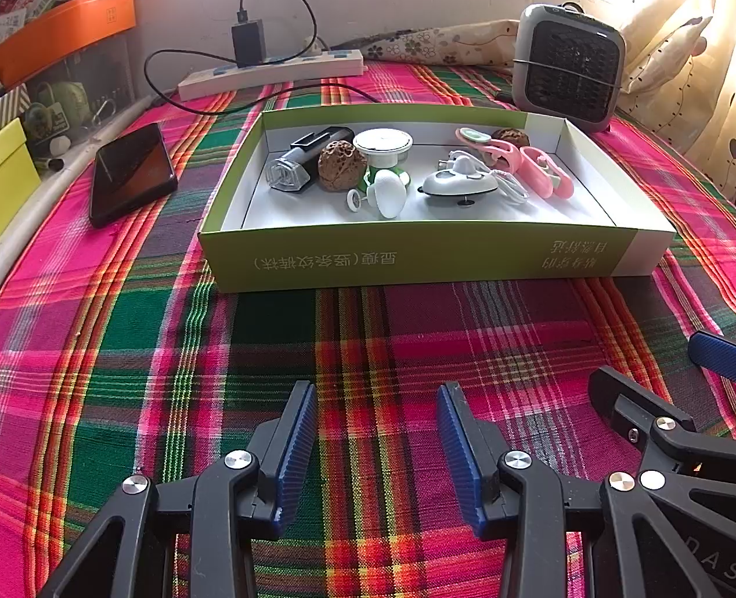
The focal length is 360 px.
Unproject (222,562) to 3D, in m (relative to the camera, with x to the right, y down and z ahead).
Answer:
(-0.026, 0.046, 0.046)

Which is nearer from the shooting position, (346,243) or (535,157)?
(346,243)

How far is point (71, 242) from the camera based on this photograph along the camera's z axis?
0.647ft

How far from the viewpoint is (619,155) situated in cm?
28.2

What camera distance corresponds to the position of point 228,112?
324 millimetres

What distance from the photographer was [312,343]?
0.475 feet

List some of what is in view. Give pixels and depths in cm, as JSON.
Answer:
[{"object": "brown walnut", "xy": [341, 165], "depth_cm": 19.2}, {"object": "white-and-green knob", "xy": [389, 191], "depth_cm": 17.7}, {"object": "black phone", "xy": [129, 171], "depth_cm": 23.6}, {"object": "grey heater", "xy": [568, 67], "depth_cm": 26.2}, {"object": "box", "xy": [410, 258], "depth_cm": 14.8}, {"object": "tablecloth", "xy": [103, 349], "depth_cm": 14.1}]

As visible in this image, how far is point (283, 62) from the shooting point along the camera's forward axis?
39.3 cm

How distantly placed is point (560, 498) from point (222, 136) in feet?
1.119

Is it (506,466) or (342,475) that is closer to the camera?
(506,466)

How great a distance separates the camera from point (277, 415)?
12.5 centimetres

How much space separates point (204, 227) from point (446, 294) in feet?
0.361

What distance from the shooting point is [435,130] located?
0.245 metres

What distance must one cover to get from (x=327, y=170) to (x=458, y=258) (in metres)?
0.094

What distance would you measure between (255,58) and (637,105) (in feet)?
2.555

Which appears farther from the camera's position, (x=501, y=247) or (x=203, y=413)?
(x=501, y=247)

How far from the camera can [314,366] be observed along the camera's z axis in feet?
0.453

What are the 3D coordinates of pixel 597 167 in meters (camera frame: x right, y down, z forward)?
(0.165, -0.095, 0.207)
